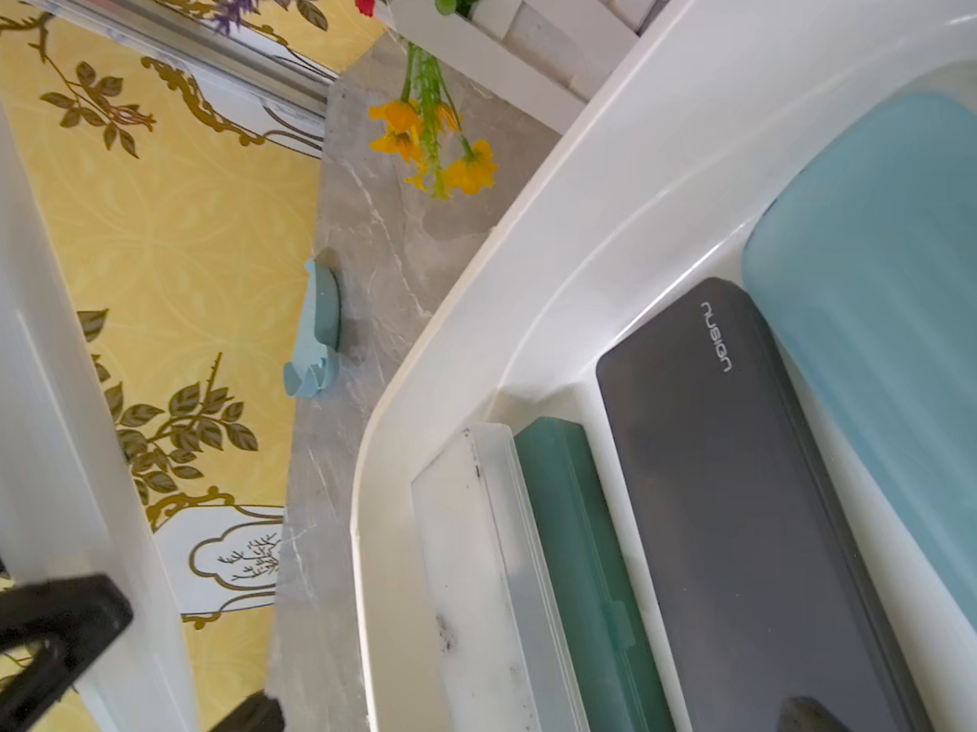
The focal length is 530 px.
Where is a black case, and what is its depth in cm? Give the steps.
Location: (754, 538)
Edges: (662, 619), (854, 542)
Apparent size = √((854 − 662)² + (619 − 542)²) = 207 px
Real size ≈ 7.2 cm
Distance = focal length × real size / apparent size = 530 × 7.2 / 207 = 18.4 cm
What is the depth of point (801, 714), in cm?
9.0
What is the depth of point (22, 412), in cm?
11.6
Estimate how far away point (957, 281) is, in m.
0.148
